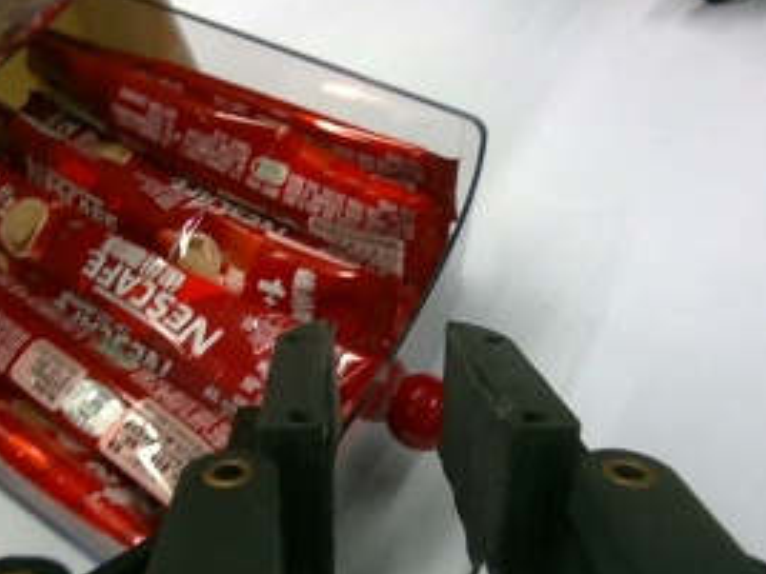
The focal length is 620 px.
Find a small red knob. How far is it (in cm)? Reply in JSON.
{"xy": [413, 412], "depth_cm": 12.0}
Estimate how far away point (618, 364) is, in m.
0.164
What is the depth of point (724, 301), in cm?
16.6
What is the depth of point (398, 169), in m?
0.145
